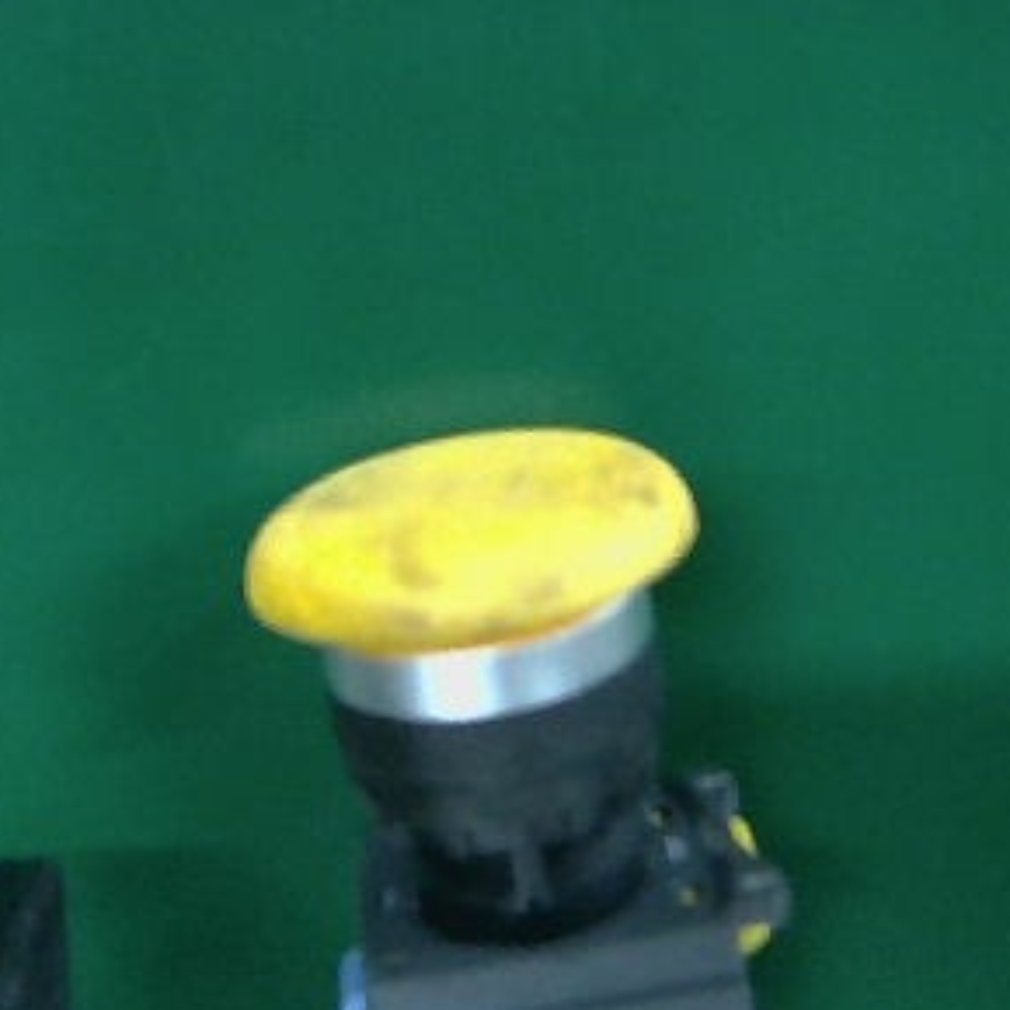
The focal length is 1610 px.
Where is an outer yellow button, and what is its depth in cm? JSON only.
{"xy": [471, 541], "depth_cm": 13.6}
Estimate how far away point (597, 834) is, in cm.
13.5
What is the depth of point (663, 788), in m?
0.149
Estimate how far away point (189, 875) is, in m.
0.154
